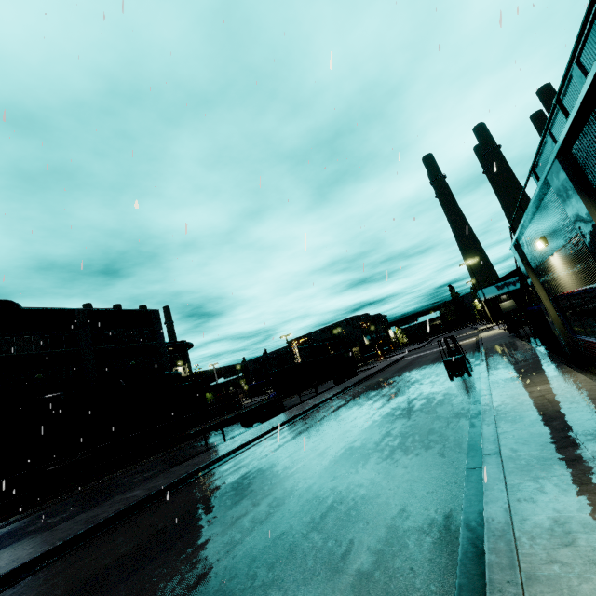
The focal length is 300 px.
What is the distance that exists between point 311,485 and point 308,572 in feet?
11.2

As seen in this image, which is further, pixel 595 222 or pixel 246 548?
pixel 246 548

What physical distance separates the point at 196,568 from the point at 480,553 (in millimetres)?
4976

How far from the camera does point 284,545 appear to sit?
216 inches

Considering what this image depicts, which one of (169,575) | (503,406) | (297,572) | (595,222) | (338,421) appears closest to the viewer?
(297,572)

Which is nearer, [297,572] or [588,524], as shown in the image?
[588,524]

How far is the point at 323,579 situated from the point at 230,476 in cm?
798

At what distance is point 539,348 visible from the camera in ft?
55.0

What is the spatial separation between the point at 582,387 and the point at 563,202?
17.1 feet

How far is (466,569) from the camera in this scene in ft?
11.8

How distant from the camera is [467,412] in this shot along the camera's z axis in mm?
9883

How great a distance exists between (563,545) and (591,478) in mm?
1573

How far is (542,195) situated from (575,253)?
5.37 ft

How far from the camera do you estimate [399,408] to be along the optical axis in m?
13.6

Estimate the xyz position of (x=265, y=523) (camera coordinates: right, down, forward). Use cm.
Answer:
(-71, 496, 654)

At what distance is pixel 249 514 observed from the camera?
24.0 feet

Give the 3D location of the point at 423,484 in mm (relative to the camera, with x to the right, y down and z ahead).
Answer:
(2555, 3808, 6078)

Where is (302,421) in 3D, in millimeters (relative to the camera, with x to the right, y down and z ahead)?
(259, 7634, 18438)

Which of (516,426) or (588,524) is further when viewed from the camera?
(516,426)

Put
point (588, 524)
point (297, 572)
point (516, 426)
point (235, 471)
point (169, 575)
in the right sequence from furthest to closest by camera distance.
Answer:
point (235, 471) → point (516, 426) → point (169, 575) → point (297, 572) → point (588, 524)

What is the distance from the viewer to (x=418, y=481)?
20.5 ft

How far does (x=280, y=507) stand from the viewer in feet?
23.3

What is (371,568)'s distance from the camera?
13.8 ft
